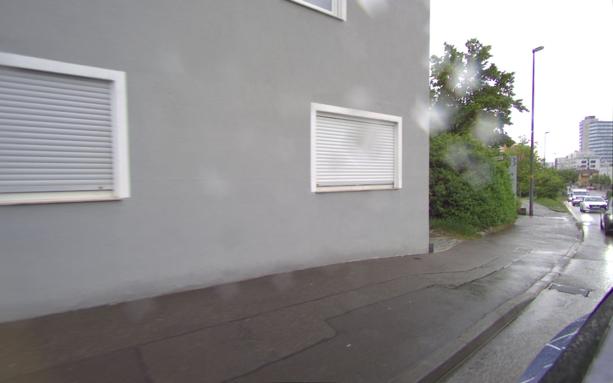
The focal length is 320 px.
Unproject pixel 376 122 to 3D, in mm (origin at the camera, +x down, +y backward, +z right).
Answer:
(-1176, -5953, 1394)

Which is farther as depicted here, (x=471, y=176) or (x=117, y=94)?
(x=471, y=176)

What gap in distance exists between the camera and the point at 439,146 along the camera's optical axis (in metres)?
11.5

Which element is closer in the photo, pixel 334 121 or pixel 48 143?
pixel 48 143

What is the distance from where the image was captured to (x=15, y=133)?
9.90ft

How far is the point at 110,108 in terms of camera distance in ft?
11.4

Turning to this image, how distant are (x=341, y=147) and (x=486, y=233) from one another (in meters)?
6.57

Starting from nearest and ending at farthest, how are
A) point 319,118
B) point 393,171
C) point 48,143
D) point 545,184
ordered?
point 48,143, point 319,118, point 393,171, point 545,184

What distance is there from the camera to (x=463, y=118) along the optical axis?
17766 mm

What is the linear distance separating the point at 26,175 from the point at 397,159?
5627 mm

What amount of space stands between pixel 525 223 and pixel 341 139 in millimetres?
12526

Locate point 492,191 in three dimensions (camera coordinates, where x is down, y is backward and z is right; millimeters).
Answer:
(115, -10365, 6206)

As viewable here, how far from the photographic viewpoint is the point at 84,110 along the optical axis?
132 inches

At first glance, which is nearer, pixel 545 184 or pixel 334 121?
pixel 334 121

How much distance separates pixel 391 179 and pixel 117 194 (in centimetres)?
470

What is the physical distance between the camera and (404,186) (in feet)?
20.8

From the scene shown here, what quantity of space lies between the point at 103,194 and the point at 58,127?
76cm

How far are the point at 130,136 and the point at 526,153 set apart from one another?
309 feet

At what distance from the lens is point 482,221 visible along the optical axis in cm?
1006

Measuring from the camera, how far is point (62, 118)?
127 inches

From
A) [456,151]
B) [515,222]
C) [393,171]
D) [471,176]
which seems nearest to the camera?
[393,171]

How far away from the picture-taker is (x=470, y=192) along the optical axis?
33.4ft

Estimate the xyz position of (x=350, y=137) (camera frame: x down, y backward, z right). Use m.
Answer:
(-0.86, -5.62, 0.85)
